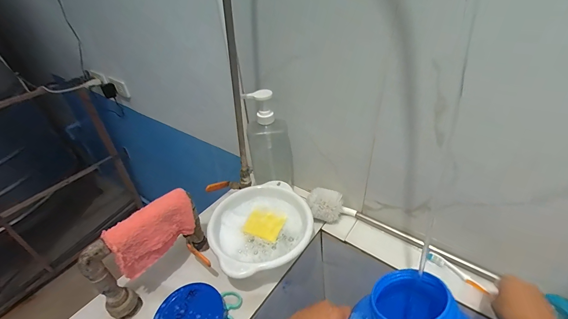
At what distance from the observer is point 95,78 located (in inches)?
44.62

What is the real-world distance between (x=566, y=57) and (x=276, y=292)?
0.558 m

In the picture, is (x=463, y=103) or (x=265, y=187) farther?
(x=265, y=187)

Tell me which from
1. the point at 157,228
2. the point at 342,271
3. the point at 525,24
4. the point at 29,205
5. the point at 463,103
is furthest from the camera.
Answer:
the point at 29,205

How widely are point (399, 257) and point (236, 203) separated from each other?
364 millimetres

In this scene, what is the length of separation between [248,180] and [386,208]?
308 mm

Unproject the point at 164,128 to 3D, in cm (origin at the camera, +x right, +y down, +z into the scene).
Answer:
(-59.5, -15.4, 135.6)

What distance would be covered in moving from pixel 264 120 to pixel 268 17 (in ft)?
0.645

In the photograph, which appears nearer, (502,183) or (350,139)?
(502,183)

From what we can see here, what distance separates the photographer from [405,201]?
1.769ft

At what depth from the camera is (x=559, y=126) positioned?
341 millimetres

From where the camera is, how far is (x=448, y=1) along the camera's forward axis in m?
0.359

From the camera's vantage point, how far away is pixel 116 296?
45.0cm

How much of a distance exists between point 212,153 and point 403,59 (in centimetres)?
109.2

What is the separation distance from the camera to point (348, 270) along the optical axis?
0.726 m

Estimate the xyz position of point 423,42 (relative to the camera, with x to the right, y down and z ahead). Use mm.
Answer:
(199, -167, 389)

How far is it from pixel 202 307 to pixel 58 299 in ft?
4.556

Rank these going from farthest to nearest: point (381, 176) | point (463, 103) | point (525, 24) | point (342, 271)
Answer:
point (342, 271)
point (381, 176)
point (463, 103)
point (525, 24)

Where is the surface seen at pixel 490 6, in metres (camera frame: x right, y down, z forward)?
(0.261, -0.193, 0.344)

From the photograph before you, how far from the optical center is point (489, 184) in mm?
424

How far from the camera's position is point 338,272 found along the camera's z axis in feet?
2.378

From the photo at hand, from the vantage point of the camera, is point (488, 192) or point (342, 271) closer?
point (488, 192)

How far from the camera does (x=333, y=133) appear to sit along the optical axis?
1.915ft
